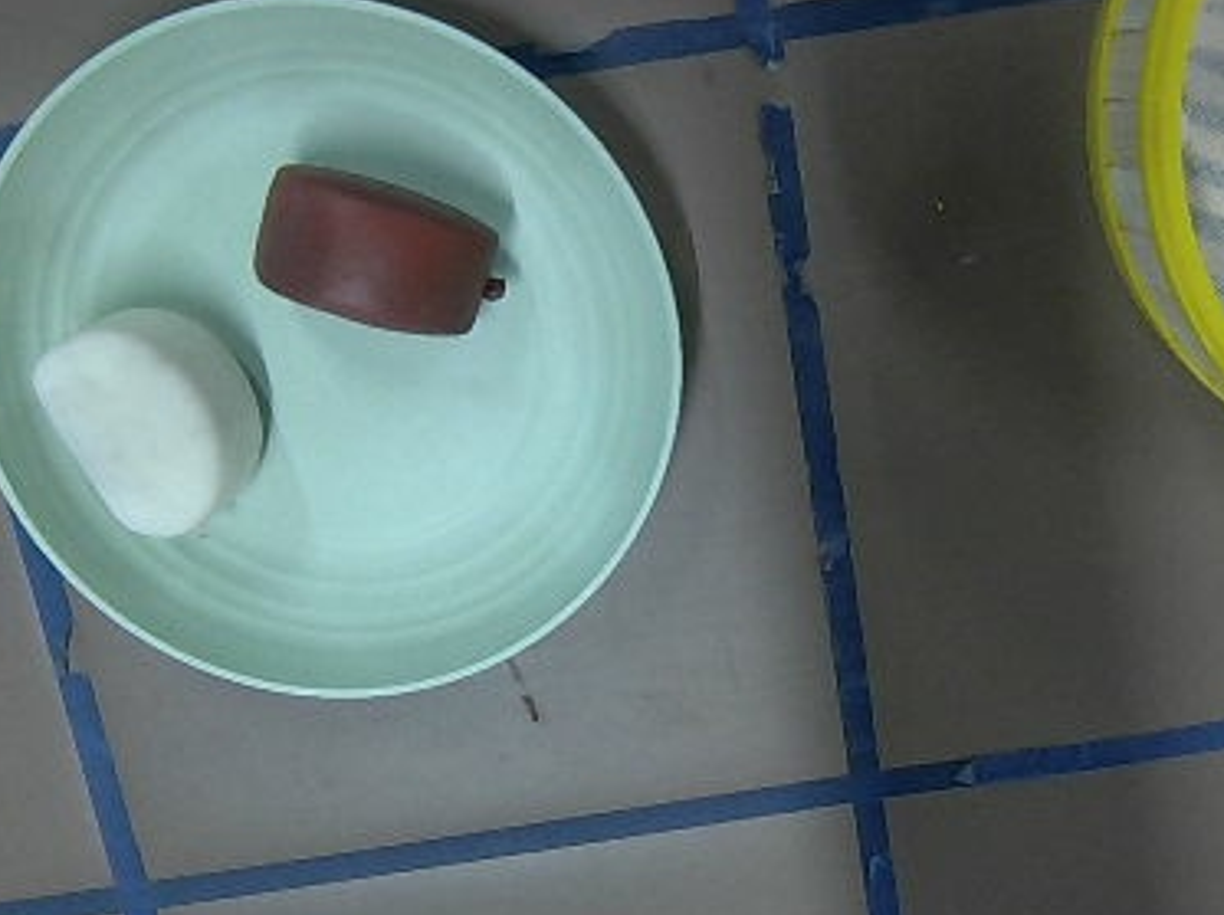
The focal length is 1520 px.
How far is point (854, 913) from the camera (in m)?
0.51
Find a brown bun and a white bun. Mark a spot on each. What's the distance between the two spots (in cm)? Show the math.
Brown bun: at (375, 250), depth ≈ 40.0 cm
White bun: at (149, 421), depth ≈ 41.3 cm
Gap across the image ≈ 7.8 cm
Depth gap = 41.3 - 40.0 = 1.3 cm
Total distance = sqrt(gap across the image^2 + depth gap^2) = sqrt(7.8^2 + 1.3^2) = 7.9 cm
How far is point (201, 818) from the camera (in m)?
0.49
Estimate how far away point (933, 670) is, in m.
0.49
